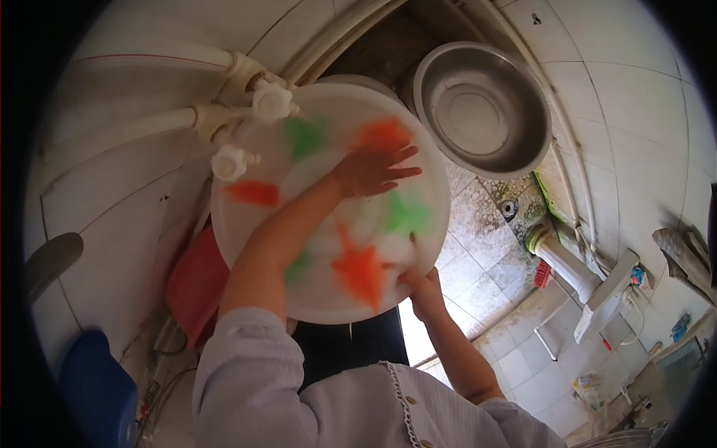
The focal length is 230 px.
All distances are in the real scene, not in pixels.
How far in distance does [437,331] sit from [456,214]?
3.110 feet

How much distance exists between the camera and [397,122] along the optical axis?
343mm

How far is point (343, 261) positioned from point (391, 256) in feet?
0.320

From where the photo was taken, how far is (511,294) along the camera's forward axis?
1668mm

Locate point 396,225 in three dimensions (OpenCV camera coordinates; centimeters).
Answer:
(3.8, -2.0, 45.1)

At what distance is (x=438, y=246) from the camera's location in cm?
36.5

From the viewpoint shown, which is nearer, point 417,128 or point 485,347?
point 417,128

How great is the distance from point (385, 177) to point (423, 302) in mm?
224

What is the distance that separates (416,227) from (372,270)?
11.6 cm

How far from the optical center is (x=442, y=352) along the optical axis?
13.88 inches

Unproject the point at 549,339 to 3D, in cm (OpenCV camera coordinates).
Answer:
(138.1, 82.7, 131.2)

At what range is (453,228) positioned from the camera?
48.83 inches

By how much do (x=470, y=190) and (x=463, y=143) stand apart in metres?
0.588

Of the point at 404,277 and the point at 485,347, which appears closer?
the point at 404,277

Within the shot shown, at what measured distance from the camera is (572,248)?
1.285 m

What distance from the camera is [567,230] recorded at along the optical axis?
120.4 centimetres

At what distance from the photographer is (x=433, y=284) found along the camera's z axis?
0.356m

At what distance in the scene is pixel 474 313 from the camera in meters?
1.726

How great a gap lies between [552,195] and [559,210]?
0.129 meters

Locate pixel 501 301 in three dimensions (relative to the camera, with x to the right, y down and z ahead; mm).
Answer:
(1073, 564, 1720)
